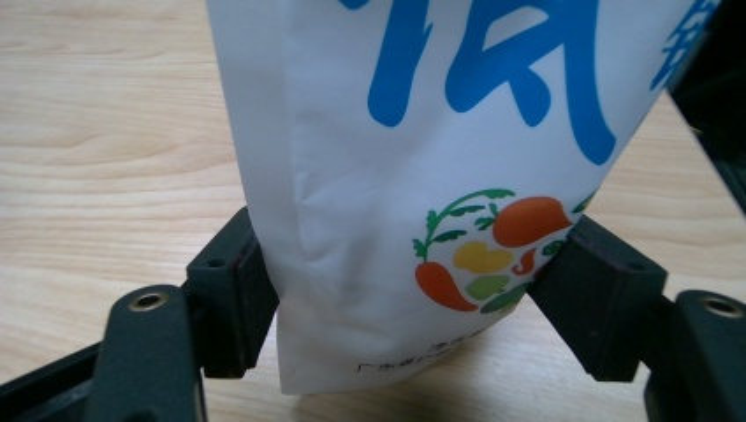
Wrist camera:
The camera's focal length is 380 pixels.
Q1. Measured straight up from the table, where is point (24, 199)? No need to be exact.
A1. 0cm.

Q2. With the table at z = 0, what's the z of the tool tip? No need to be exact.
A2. 4cm.

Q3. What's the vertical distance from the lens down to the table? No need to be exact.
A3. 13cm.

